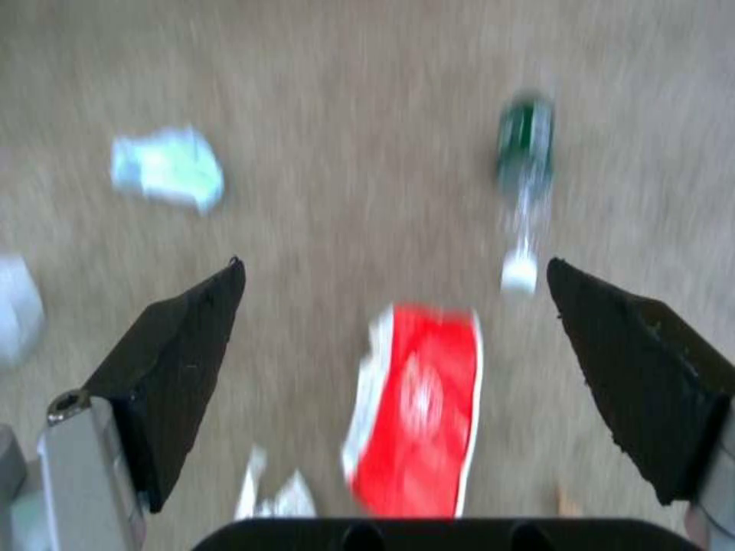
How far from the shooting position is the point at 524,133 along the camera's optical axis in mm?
352

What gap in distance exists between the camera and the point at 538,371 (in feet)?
1.097

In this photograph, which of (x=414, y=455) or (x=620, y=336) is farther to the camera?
(x=414, y=455)

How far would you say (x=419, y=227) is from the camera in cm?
38.1

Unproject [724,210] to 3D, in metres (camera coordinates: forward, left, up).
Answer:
(0.392, -0.386, 0.052)

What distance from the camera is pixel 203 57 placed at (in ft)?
1.506

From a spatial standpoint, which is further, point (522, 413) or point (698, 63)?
point (698, 63)

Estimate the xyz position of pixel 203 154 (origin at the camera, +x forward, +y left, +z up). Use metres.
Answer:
(0.377, 0.170, 0.093)

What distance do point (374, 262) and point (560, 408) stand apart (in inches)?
7.75

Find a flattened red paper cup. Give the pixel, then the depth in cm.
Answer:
[417, 414], 27.9 cm

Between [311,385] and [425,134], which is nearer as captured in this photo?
[311,385]

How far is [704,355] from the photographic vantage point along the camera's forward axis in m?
0.077

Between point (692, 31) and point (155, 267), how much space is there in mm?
695

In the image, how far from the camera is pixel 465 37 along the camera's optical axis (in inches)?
18.61

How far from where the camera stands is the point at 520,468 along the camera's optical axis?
308 mm

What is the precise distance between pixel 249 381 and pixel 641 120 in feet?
1.611

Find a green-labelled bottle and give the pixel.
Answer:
[525,154]

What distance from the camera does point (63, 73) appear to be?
0.448 meters

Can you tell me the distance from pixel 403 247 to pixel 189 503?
255 millimetres
